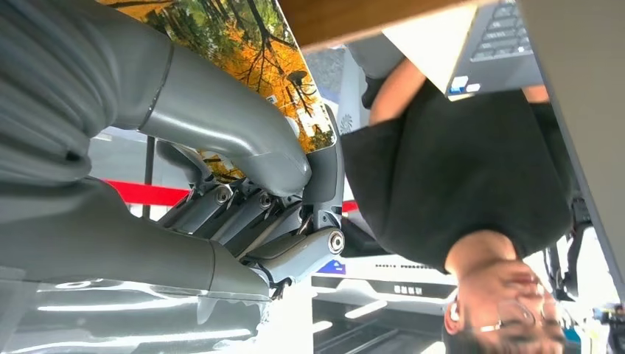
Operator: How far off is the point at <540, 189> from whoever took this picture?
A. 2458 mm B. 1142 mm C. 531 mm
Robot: C. 531 mm
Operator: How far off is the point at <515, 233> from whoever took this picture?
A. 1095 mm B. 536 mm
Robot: B. 536 mm
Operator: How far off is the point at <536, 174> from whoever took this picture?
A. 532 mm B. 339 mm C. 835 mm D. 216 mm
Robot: A. 532 mm
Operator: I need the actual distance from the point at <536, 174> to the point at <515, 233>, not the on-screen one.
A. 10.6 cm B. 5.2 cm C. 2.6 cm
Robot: A. 10.6 cm
